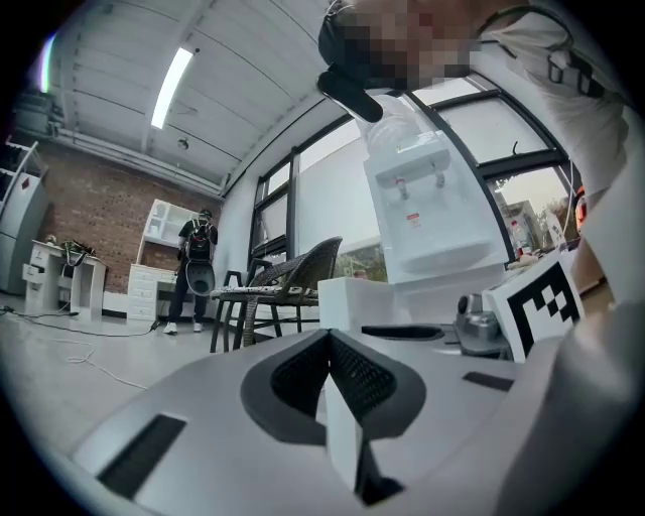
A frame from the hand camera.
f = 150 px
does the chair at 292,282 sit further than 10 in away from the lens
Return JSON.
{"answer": true}
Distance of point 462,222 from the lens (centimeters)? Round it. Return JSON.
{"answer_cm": 30}
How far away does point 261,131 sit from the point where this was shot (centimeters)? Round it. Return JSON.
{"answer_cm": 191}
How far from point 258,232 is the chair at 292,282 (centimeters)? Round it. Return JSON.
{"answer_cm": 213}
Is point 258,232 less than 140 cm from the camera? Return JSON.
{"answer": false}
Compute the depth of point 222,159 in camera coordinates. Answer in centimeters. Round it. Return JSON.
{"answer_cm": 225}
